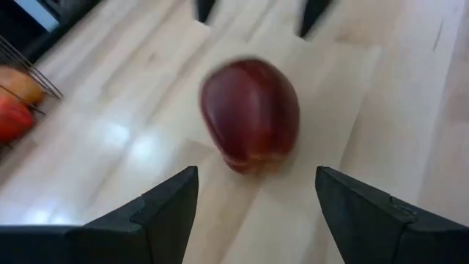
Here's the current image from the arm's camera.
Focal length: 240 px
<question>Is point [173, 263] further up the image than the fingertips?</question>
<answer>no</answer>
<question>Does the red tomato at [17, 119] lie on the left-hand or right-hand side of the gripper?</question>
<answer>left</answer>
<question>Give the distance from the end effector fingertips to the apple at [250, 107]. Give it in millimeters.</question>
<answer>45 mm</answer>
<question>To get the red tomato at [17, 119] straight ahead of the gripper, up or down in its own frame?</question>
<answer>down</answer>
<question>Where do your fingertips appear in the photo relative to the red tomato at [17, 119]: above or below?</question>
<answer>below</answer>
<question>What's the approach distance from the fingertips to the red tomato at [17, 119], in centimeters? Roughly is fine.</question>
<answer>19 cm</answer>
